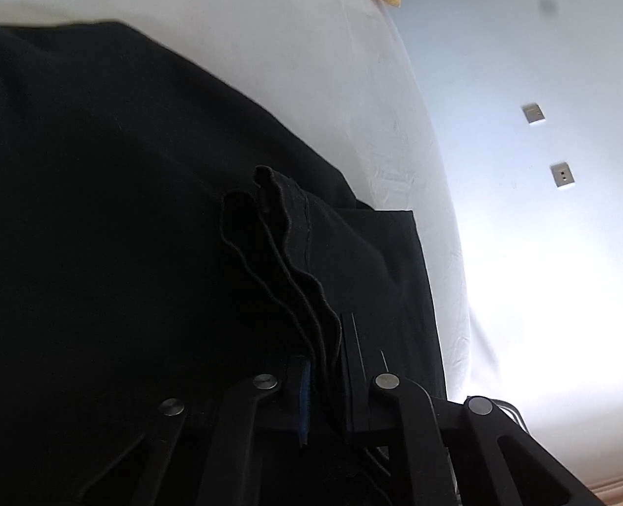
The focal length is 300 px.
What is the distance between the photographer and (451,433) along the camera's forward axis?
63mm

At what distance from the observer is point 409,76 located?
0.571 m

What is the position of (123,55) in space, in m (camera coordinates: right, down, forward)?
(-0.104, -0.105, 0.113)

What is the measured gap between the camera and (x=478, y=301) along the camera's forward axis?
1.264m

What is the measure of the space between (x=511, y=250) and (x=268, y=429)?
145.4 centimetres

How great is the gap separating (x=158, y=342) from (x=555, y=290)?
152.3 centimetres

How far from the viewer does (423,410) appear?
6.5 cm

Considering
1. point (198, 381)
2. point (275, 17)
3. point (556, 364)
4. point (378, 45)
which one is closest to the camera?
point (198, 381)

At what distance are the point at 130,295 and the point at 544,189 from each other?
154.6 cm

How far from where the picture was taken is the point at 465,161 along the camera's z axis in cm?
132.4

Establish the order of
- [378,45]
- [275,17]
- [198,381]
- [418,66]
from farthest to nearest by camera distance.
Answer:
[418,66]
[378,45]
[275,17]
[198,381]

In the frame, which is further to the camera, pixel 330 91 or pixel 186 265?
pixel 330 91

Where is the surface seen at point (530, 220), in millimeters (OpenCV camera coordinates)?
(1010, -143, 1119)

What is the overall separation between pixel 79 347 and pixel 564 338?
1.644 m

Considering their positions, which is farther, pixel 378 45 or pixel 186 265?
pixel 378 45

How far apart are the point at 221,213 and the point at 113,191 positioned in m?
0.053

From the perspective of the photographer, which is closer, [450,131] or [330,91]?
[330,91]

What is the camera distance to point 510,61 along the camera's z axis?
120.1 centimetres

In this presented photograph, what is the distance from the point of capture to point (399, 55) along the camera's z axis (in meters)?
0.574

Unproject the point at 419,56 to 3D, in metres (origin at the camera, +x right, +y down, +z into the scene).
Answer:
(0.708, -1.310, 1.605)

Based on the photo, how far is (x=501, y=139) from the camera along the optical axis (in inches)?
47.92

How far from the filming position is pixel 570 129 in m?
0.984

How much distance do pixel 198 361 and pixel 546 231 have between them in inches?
58.41
